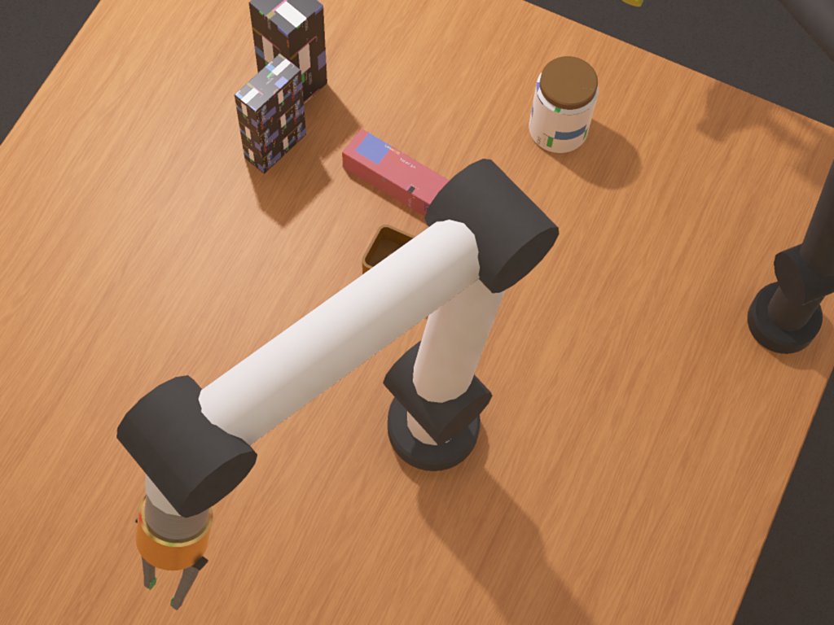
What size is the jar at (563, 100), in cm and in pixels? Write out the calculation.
Real span ~ 14.1 cm
Opposite edges: (551, 151), (575, 56)
Span in the image = sqrt((575 - 551)**2 + (151 - 56)**2) = 98 px
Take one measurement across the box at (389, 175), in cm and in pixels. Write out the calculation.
Real span ~ 5.9 cm
Opposite edges: (381, 190), (403, 153)
Span in the image = sqrt((403 - 381)**2 + (190 - 153)**2) = 43 px
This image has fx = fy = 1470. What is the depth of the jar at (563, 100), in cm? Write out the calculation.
Distance from the camera = focal length * real span / span in the image = 1470 * 14.1 / 98 = 211.5 cm
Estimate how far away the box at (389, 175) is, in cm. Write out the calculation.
Distance from the camera = focal length * real span / span in the image = 1470 * 5.9 / 43 = 201.7 cm
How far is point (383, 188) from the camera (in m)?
2.010
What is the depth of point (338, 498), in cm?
184.3
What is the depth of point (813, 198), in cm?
203.3
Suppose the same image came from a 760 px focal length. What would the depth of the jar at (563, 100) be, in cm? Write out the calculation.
Distance from the camera = focal length * real span / span in the image = 760 * 14.1 / 98 = 109.3 cm
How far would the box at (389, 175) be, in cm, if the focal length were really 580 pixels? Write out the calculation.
Distance from the camera = focal length * real span / span in the image = 580 * 5.9 / 43 = 79.6 cm
